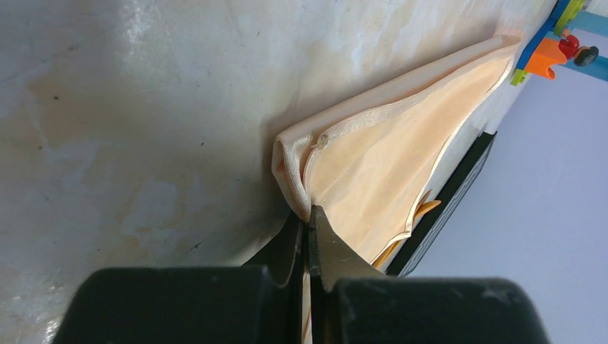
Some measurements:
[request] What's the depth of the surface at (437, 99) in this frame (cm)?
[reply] about 19.5 cm
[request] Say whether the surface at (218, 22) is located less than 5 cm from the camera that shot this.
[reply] no
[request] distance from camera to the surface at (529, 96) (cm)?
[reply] about 72.9 cm
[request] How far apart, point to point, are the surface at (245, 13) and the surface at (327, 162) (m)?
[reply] about 0.076 m
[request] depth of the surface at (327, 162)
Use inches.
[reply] about 5.4 in
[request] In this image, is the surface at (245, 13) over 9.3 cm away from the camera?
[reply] no
